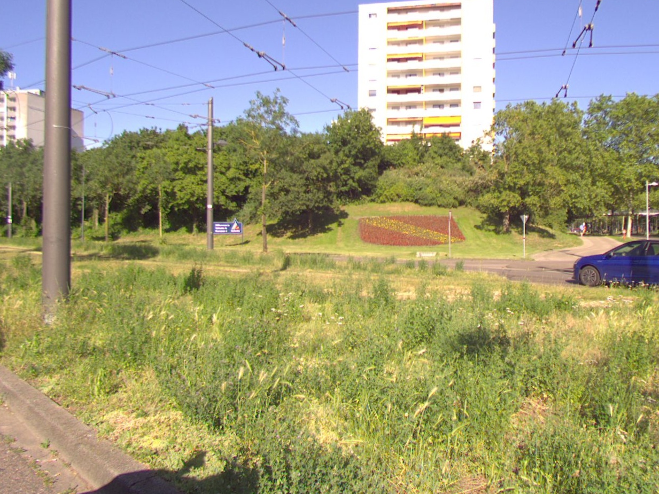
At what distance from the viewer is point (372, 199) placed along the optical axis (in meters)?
54.0

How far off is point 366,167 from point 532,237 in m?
17.6

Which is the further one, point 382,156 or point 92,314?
point 382,156

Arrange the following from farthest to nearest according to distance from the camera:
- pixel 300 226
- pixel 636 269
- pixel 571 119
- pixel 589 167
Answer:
pixel 571 119 > pixel 589 167 > pixel 300 226 > pixel 636 269

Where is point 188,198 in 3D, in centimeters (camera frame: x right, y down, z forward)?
(-1324, -455, 5248)

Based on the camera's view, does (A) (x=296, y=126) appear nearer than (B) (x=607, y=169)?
Yes

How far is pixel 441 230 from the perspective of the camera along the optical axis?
46559 millimetres

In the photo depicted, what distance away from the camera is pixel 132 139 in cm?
6456

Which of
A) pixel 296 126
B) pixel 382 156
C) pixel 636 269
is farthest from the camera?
pixel 382 156

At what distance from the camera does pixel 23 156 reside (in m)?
55.3

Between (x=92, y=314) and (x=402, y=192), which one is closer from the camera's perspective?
(x=92, y=314)

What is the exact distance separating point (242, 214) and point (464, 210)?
22.6 metres

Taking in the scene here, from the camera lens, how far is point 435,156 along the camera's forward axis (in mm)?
62394

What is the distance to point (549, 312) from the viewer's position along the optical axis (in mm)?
8071

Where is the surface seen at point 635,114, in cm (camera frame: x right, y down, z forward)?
(3924, -1649, 6399)

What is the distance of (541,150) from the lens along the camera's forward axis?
139 ft

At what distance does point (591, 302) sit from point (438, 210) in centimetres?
4175

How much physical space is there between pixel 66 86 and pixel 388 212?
4552cm

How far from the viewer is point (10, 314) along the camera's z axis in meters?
7.58

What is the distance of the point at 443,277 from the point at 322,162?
28.4 meters

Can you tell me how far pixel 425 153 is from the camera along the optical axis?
206 feet

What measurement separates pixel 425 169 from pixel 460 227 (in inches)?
415

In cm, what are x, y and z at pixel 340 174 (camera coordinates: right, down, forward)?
(111, -698, 5242)
